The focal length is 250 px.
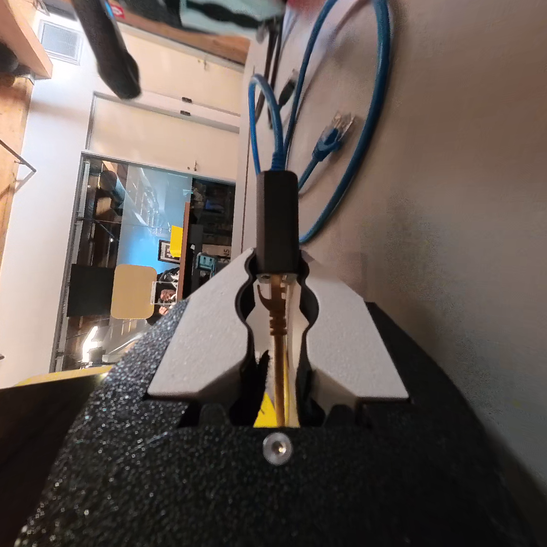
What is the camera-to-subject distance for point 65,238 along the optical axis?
3.350 m

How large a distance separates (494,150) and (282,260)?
85 millimetres

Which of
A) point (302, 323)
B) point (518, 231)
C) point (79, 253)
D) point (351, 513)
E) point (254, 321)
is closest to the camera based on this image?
point (351, 513)

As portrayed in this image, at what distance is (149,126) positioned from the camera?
392.1cm

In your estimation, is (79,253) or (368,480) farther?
(79,253)

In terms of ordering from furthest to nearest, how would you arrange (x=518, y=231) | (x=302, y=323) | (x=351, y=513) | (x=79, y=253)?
1. (x=79, y=253)
2. (x=302, y=323)
3. (x=518, y=231)
4. (x=351, y=513)

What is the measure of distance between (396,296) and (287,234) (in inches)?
2.38

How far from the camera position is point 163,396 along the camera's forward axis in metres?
0.062

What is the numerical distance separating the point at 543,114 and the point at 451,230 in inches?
1.54

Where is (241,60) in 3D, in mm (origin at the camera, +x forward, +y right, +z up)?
(3163, -405, 2682)

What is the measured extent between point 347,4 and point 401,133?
0.149 metres

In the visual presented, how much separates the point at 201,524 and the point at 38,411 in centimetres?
51.1

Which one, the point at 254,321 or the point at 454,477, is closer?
the point at 454,477

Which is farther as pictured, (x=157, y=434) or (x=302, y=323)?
(x=302, y=323)

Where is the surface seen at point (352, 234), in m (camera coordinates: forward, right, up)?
(0.157, 0.051, 0.025)

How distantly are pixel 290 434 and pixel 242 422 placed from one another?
5.6 centimetres

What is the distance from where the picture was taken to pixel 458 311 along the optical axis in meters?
0.090

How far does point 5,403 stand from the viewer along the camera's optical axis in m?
0.385

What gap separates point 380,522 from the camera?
40 mm

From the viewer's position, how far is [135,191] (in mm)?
3777

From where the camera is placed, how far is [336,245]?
17.4cm

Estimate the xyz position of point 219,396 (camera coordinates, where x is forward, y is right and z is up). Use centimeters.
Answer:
(6.6, -1.4, -3.3)

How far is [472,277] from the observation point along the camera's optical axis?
87 mm
